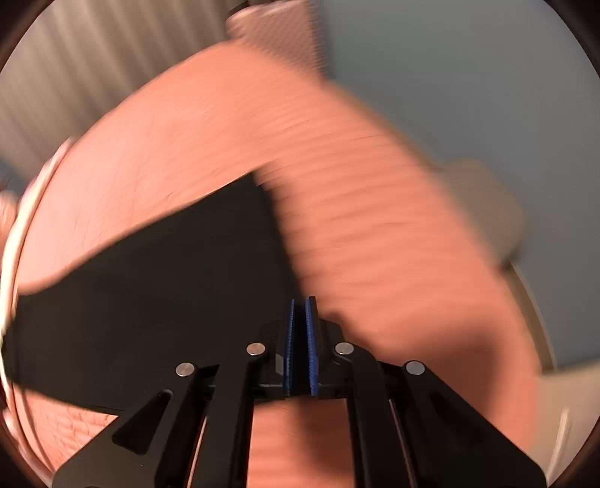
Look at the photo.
**What's the distance between point (x=258, y=349) and point (x=223, y=335), in meters? Digits only.**
0.081

**Let me check the distance from point (x=184, y=103) to point (x=188, y=240). (in meters) Digits only.**
0.356

**the camera and point (x=258, y=349) more than 0.1 meters apart?**
No.

**How much distance separates the camera from point (x=188, y=240), in meters? Digits only.**
0.183

**I want to know how far point (x=223, y=335) is from the camera. (in meters) Digits only.**
0.143

**Now find how far point (x=199, y=243) is from point (x=125, y=269). (in meters) Digits only.**
0.094

**Is point (x=125, y=269) in excess of 0.26 meters from the lens?**
No.

**Going by depth from the camera, is point (x=199, y=243) the nearer one relative to point (x=281, y=390)?**
No.

